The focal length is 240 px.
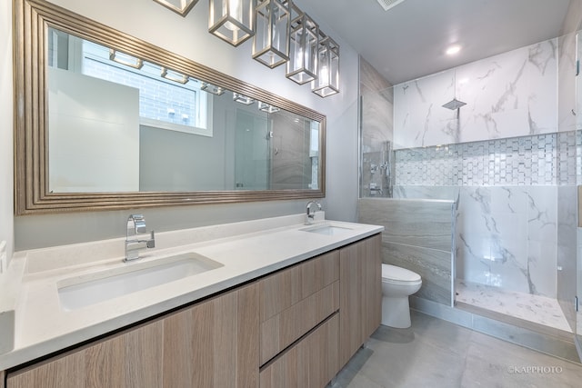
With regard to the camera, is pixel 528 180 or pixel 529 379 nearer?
pixel 529 379

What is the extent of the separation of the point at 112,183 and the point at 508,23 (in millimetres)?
3166

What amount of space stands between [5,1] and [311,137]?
1718mm

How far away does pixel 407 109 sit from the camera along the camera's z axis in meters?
3.05

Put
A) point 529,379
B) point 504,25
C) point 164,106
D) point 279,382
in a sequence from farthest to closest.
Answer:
point 504,25 → point 529,379 → point 164,106 → point 279,382

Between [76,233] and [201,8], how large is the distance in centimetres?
127

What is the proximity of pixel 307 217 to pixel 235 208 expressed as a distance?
0.66m

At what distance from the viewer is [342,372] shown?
1.51 meters

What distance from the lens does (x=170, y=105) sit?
4.03 ft

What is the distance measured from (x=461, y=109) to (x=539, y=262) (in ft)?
5.75

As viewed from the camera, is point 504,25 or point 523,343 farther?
point 504,25

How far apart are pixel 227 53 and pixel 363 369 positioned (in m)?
2.14

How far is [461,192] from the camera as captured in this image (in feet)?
9.12

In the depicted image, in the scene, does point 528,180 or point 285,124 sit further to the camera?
point 528,180

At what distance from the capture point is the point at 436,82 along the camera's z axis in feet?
9.34

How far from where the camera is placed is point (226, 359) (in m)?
0.82

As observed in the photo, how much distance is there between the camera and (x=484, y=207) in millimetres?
2660

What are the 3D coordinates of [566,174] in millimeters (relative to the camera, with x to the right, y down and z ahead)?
(2327, -169, 2035)

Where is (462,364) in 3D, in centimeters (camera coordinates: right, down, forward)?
(112, 112, 157)

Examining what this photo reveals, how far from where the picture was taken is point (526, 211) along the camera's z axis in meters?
2.42

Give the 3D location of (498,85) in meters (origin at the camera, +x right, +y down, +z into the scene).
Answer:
(2.21, -1.15, 2.56)

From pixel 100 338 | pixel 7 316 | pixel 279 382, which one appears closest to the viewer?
pixel 7 316

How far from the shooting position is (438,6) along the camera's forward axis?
1893 mm
